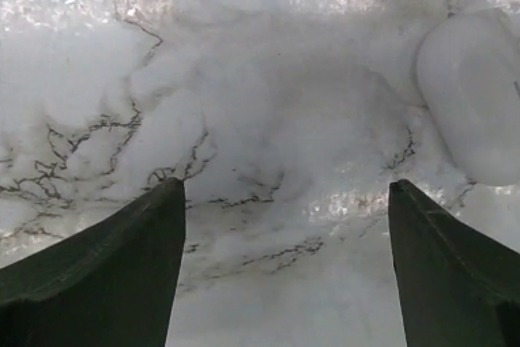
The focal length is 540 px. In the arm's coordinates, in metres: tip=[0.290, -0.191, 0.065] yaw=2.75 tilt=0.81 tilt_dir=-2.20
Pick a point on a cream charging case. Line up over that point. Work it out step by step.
Cream charging case: at (486, 105)
Spot straight below the gripper: (260, 164)
Gap right in the image ≈ 0.077 m
Gap up in the image ≈ 0.022 m
Image right, in the arm's axes = (cos(yaw), sin(yaw)) = (cos(2.75), sin(2.75)) = (-0.924, 0.382)
Image up, in the arm's axes = (-sin(yaw), cos(yaw)) = (-0.382, -0.924)
Move = gap right × image right + gap up × image up = 0.077 × (-0.924, 0.382) + 0.022 × (-0.382, -0.924) = (-0.080, 0.009) m
Goal = tip + move = (0.290, -0.191) + (-0.080, 0.009) = (0.210, -0.182) m
Length of the move = √((-0.080)² + 0.009²) = 0.081 m
Lined up before moving (within 0.02 m)? 0.081 ≥ 0.02, so no
